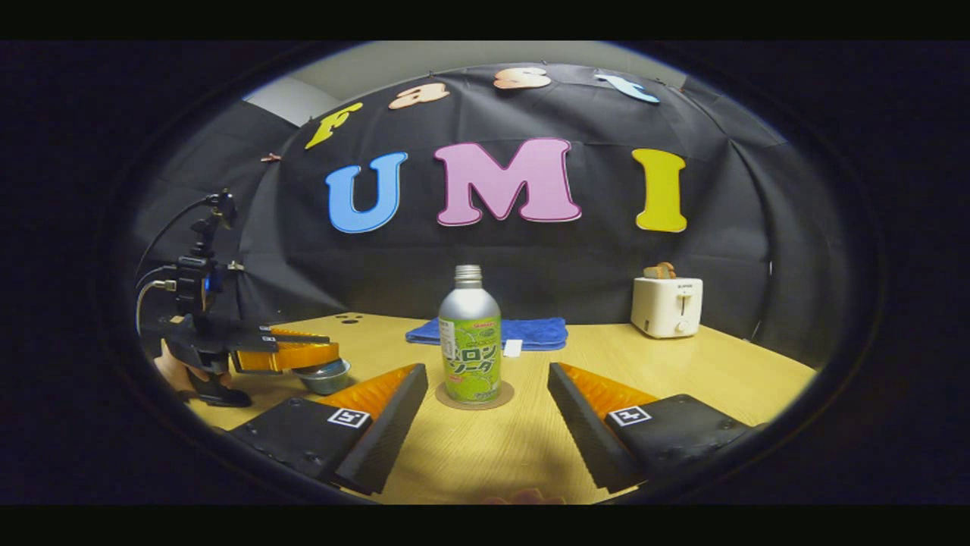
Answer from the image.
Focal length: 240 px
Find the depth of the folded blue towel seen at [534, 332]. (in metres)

0.491 m from the camera.

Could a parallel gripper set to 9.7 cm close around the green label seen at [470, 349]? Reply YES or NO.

YES

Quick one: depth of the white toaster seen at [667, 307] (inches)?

It's roughly 15.2 in from the lens.

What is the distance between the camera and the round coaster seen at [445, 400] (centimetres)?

Maybe 26.3 cm.

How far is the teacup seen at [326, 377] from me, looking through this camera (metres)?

Somewhere near 0.215 m.

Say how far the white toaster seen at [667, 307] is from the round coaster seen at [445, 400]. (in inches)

17.6 in

